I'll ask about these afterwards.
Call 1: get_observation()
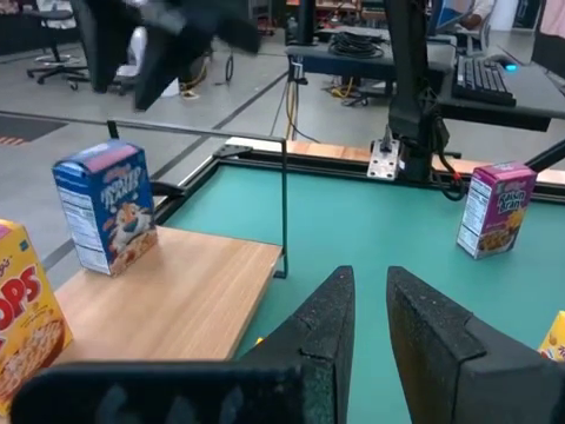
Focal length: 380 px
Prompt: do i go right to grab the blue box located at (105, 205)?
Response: no

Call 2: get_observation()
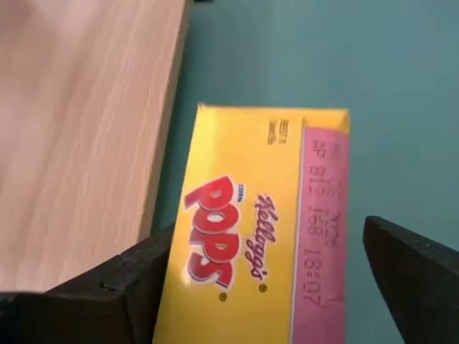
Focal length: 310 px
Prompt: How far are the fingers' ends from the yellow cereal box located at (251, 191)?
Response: Looks like 4.1 cm.

